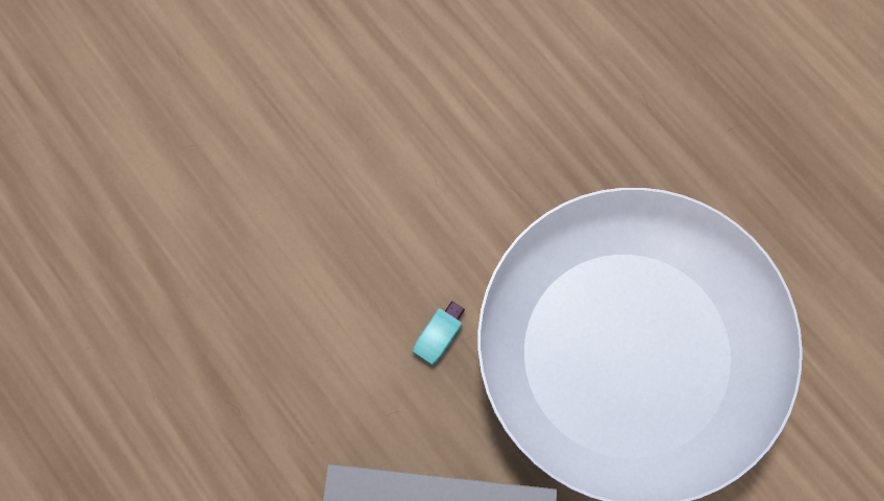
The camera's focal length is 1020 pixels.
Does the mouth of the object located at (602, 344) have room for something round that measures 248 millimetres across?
No
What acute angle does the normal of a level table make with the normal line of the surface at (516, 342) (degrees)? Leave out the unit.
36
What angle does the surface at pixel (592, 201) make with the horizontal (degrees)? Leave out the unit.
82
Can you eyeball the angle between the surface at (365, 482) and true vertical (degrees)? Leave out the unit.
90
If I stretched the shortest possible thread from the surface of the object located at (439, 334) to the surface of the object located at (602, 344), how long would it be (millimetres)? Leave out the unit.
21
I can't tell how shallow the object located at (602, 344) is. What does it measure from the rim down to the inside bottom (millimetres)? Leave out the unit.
38
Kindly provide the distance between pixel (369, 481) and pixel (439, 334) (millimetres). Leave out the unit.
92
